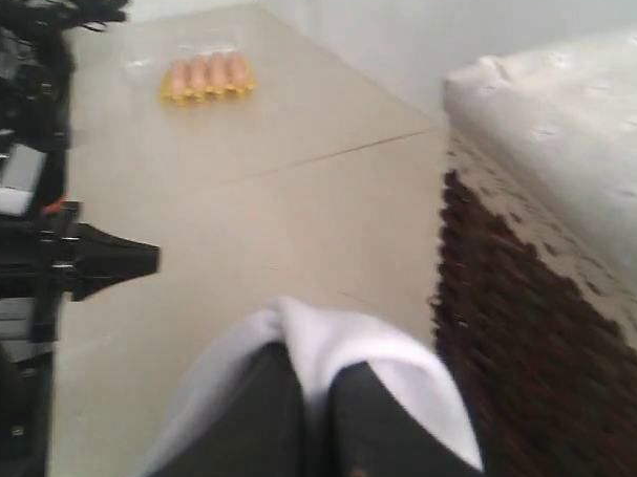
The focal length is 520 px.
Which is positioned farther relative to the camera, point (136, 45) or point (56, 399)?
point (136, 45)

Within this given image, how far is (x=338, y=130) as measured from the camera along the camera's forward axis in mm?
1027

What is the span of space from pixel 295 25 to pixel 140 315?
125.3 cm

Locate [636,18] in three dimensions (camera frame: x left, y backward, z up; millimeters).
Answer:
(-364, -592, 253)

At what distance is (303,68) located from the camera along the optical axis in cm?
132.3

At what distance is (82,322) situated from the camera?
24.80 inches

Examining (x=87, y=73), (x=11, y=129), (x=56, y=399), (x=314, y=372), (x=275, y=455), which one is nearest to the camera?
(x=275, y=455)

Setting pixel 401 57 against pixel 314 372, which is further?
pixel 401 57

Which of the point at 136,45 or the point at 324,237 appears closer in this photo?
the point at 324,237

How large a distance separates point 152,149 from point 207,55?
425 millimetres

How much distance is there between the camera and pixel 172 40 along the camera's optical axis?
1582 millimetres

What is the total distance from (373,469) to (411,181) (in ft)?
2.666

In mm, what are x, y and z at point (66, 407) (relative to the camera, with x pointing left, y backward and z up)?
(256, -534, -171)

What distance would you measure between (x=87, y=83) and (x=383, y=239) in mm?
981

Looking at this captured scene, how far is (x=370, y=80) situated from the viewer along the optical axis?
4.039 ft

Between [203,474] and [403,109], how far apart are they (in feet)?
3.564

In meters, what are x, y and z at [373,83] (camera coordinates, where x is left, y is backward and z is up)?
(-0.129, -1.216, 0.369)

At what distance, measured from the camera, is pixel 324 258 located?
0.708 metres

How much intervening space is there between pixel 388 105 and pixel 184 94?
0.465 m

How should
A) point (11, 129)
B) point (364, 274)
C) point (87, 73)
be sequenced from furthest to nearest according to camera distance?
point (87, 73) → point (11, 129) → point (364, 274)

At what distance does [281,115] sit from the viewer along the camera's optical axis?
3.597 ft

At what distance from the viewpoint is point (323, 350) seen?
10.1 cm

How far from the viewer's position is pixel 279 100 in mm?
1165
